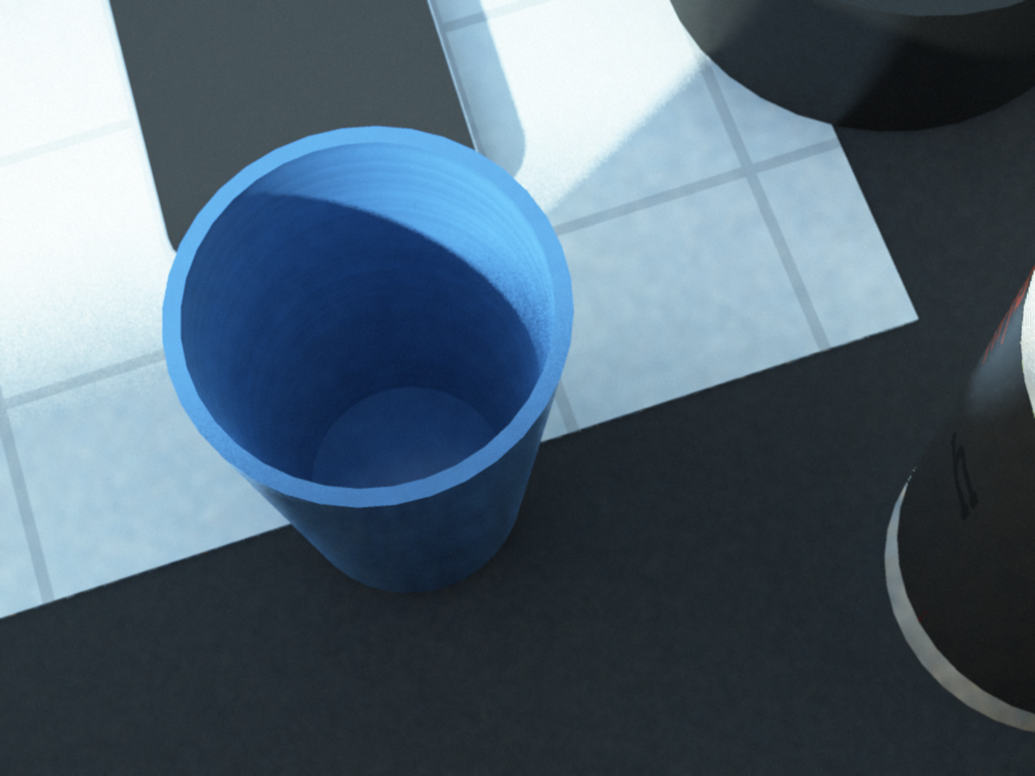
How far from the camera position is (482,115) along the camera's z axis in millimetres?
414

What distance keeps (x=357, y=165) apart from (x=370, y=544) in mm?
65

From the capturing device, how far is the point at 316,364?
0.36 m

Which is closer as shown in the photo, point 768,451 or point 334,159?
point 334,159

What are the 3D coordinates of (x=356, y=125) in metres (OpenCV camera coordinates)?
(-0.035, -0.058, 0.404)

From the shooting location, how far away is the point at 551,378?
0.29 metres

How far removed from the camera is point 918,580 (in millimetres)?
348

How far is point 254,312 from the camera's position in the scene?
0.33 m

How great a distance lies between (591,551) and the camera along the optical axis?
0.38 m

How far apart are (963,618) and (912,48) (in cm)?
12.0

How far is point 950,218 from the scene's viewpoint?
1.325 ft

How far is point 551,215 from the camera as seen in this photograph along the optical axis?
15.94 inches

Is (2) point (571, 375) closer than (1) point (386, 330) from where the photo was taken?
No

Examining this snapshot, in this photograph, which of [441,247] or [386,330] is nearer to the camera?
[441,247]

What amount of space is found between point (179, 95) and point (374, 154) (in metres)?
0.11

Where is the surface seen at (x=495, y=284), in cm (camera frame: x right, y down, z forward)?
(-0.4, -1.9, 33.1)

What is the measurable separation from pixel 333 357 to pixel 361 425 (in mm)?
24

